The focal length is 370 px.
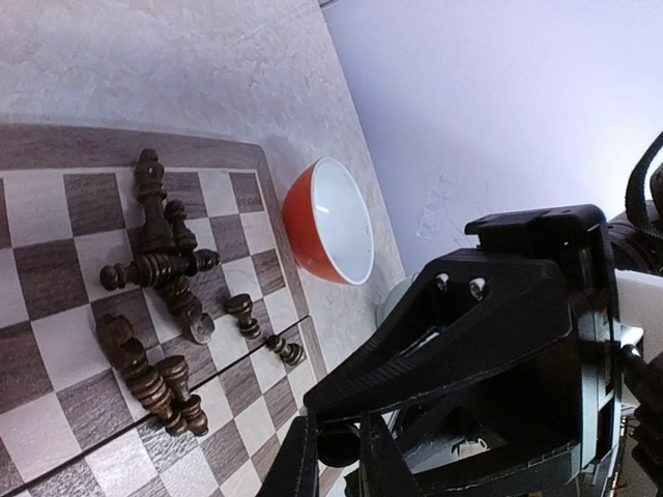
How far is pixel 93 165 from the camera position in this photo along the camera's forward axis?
0.149 m

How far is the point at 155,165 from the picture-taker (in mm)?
169

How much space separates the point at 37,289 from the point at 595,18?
32.87 inches

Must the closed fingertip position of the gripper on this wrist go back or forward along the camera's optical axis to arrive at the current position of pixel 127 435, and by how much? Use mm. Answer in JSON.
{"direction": "forward", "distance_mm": 38}

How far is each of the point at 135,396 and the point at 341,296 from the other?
0.292 m

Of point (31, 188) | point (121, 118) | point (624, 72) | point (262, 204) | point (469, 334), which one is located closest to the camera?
point (469, 334)

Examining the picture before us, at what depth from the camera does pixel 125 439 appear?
0.429 feet

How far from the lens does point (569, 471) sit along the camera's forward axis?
8.3cm

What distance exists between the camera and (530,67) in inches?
21.45

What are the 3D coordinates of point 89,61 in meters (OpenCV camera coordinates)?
(-0.152, -0.117, 0.172)

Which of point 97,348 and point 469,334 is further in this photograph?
point 97,348

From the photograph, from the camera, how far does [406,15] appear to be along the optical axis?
613 millimetres

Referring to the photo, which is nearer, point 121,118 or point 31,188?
point 31,188

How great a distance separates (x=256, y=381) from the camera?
0.220 meters

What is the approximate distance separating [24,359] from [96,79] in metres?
0.169

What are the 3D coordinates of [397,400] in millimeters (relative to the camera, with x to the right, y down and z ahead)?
(17, 39, 89)

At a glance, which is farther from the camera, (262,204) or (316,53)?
(316,53)

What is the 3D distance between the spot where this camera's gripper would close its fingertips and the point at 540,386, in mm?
67

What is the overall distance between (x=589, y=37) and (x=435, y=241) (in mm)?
514

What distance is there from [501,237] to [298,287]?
0.638 ft

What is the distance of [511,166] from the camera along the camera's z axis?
60.3cm

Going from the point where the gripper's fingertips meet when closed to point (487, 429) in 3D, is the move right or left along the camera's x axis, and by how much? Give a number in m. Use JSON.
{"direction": "right", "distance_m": 0.050}

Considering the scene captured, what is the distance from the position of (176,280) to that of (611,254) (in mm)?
179

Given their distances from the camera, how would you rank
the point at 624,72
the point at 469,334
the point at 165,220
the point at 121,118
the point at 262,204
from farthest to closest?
the point at 624,72, the point at 262,204, the point at 121,118, the point at 165,220, the point at 469,334

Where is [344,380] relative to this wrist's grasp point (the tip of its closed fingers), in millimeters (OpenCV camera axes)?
(2, -14, 5)

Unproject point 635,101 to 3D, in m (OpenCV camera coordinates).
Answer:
(0.555, -0.270, 0.470)

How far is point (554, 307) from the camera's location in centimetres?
8.4
